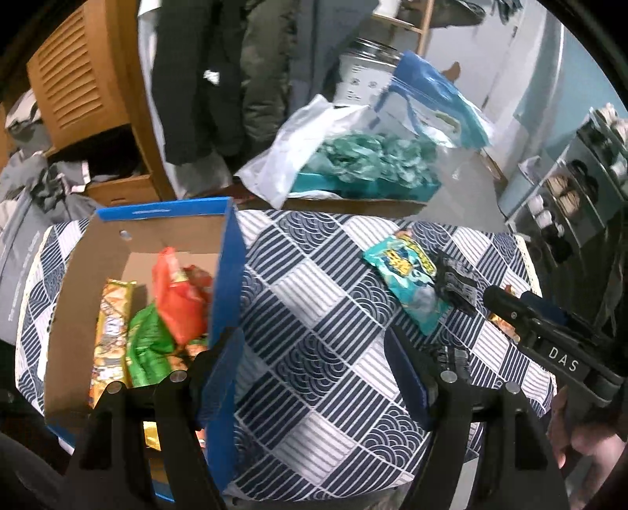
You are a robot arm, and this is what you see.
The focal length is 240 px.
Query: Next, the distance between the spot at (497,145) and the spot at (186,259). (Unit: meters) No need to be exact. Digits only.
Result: 1.89
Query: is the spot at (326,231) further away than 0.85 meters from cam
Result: Nope.
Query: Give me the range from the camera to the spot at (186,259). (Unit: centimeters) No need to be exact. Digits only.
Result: 32
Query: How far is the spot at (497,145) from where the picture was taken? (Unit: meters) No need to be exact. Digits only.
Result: 1.16
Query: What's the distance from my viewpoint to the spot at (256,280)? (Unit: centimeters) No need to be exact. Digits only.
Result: 31
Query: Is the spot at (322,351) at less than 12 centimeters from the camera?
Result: Nope.
